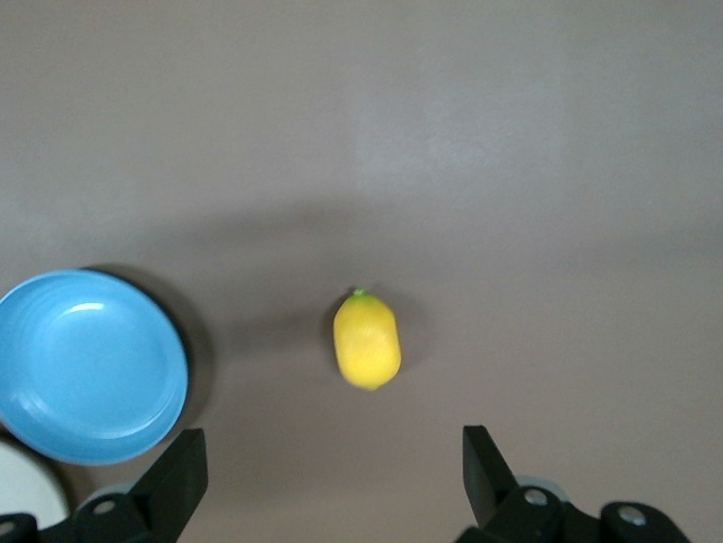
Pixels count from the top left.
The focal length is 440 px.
Q: The blue plate at (90, 364) is fixed in place; which horizontal direction should the lemon be shifted to reach it?
A: left
Q: If the gripper travels 140 mm the way it's pointing, do its fingertips pass the point level with the blue plate at (90, 364)?
A: no
